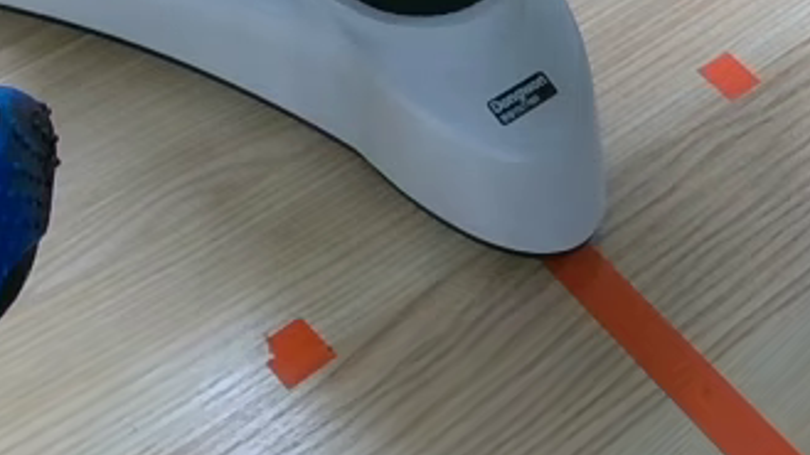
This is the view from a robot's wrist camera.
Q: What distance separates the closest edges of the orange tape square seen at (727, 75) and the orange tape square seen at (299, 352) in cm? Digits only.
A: 20
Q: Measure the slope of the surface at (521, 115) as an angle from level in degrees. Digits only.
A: 22
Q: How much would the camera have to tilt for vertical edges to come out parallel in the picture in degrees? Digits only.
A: 57
